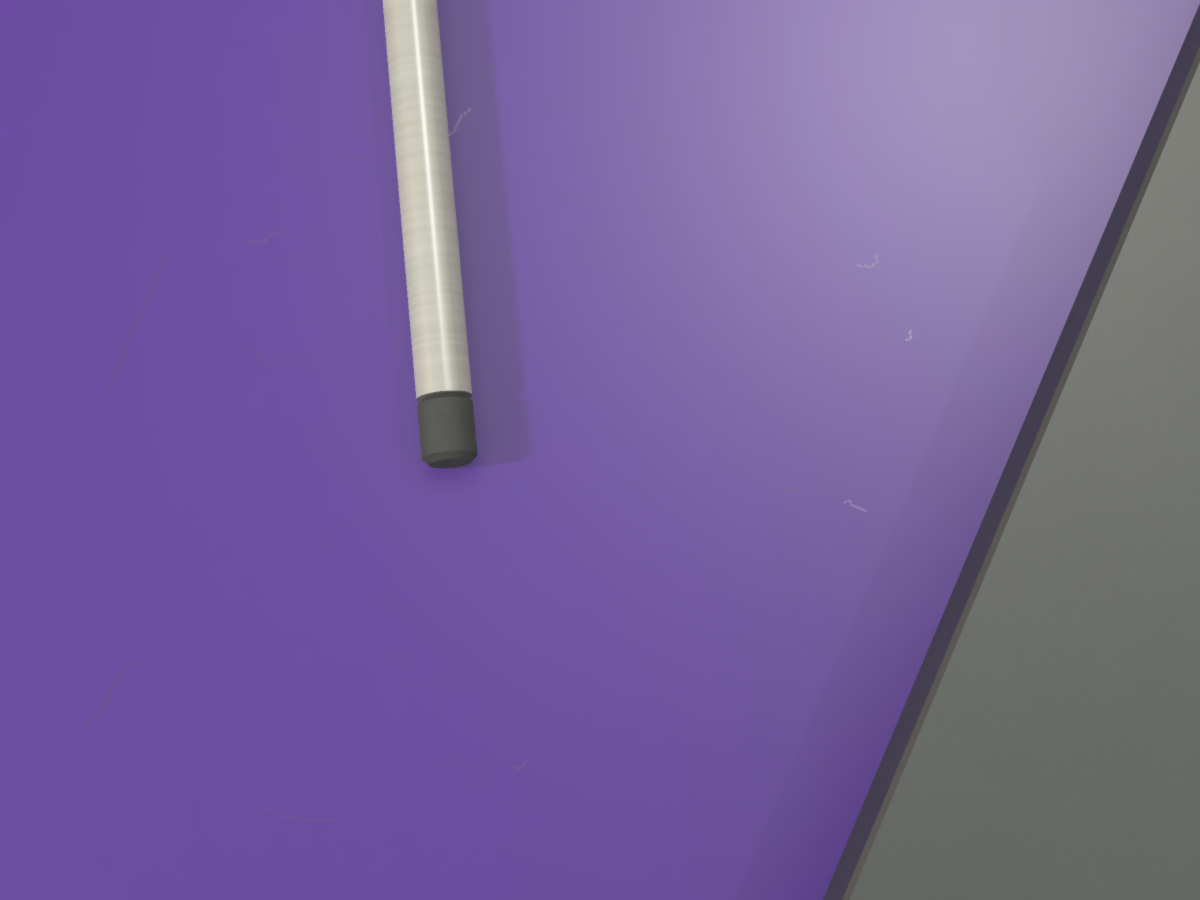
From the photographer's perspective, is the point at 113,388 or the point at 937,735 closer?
the point at 937,735

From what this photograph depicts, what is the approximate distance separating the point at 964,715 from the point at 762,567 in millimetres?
47

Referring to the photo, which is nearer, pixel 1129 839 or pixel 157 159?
pixel 1129 839

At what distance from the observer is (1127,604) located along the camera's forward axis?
1.018ft

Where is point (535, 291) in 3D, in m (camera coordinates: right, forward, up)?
(-0.010, 0.352, 0.024)

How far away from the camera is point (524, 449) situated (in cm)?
34.7

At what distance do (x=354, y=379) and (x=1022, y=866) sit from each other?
0.122 meters

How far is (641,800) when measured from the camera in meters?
0.335

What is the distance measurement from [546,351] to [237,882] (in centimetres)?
9.1

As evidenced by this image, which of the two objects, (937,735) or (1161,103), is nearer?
(937,735)

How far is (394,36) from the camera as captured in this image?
0.353m

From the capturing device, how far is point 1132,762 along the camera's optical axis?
0.306 m

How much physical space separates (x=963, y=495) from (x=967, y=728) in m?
0.049

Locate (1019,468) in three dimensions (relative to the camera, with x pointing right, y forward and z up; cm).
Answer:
(5.8, 32.0, -0.3)

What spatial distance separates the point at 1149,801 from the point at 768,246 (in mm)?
103

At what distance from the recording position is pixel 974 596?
1.019 ft

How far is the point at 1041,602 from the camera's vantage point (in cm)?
31.0

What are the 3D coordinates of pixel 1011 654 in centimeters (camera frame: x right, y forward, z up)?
(5.5, 30.9, -2.7)

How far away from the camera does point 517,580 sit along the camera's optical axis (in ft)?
1.123

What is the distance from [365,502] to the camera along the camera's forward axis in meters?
0.345

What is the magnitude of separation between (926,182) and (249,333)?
106mm
